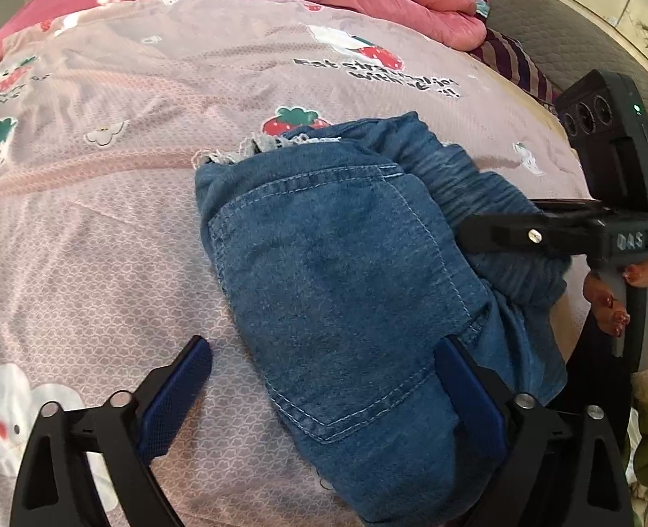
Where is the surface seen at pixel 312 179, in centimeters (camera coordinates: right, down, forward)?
(-0.5, -3.5, 11.7)

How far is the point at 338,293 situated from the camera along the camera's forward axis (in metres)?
0.099

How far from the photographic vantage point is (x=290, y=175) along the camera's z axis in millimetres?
116

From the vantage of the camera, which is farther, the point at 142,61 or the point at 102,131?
the point at 142,61

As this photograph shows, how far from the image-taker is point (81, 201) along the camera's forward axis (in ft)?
0.400

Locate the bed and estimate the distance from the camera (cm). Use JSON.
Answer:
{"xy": [86, 244], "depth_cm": 11.1}

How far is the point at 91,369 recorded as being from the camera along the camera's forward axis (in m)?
0.087

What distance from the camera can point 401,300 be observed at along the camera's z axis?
0.102 meters

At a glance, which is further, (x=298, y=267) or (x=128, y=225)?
(x=128, y=225)

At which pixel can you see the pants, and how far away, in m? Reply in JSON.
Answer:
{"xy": [346, 302], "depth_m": 0.098}

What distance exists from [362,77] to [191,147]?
0.227 meters

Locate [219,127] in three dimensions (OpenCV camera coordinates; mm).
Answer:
(-76, -99, 185)

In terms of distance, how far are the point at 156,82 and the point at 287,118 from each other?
5.30 inches

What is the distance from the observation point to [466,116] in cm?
31.0

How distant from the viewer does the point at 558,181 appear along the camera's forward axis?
12.19 inches

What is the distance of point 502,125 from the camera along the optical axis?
1.127ft

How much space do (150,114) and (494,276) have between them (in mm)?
253

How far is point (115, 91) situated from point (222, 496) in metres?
0.305
